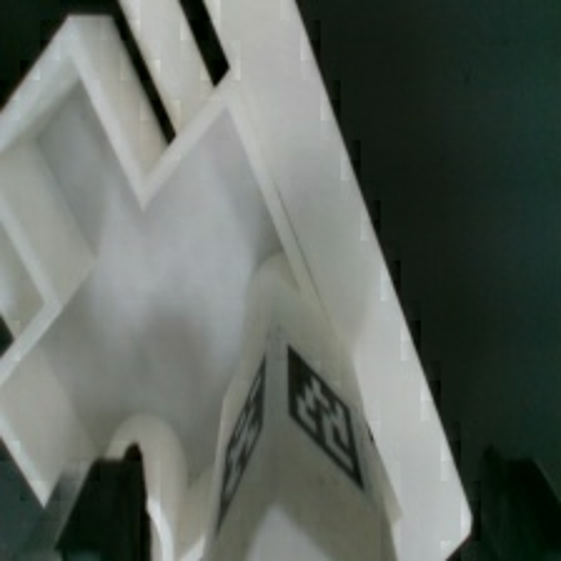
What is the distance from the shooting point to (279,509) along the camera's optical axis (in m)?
0.063

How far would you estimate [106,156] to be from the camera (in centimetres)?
13.9

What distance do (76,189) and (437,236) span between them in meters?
0.132

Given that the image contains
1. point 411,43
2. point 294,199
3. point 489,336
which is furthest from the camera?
point 489,336

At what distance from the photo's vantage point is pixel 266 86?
110mm

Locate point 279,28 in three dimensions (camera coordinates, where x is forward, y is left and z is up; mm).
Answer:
(107, 1, 38)

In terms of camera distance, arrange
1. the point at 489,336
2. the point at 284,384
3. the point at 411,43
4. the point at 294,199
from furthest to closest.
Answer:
the point at 489,336, the point at 411,43, the point at 294,199, the point at 284,384

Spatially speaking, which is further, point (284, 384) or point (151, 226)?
point (151, 226)

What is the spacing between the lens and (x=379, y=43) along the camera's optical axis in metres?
0.136

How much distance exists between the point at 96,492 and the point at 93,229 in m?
0.084

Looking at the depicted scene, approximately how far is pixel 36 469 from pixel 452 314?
0.154 m

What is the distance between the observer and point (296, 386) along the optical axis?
0.091m

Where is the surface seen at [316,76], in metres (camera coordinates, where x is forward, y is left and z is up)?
(0.109, -0.009, 0.031)

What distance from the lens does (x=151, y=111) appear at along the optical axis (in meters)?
0.138

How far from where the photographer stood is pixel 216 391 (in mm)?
158

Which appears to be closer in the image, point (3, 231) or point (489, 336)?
point (3, 231)

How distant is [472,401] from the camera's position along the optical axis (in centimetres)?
16.3

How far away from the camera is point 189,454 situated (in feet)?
0.533

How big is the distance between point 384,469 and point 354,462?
5.7 centimetres

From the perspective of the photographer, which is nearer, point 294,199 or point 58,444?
point 294,199

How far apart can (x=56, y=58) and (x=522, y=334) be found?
17.2 cm

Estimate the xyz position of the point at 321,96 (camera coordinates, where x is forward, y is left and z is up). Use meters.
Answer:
(0.110, -0.010, 0.028)

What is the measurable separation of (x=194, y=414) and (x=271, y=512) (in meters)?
0.102
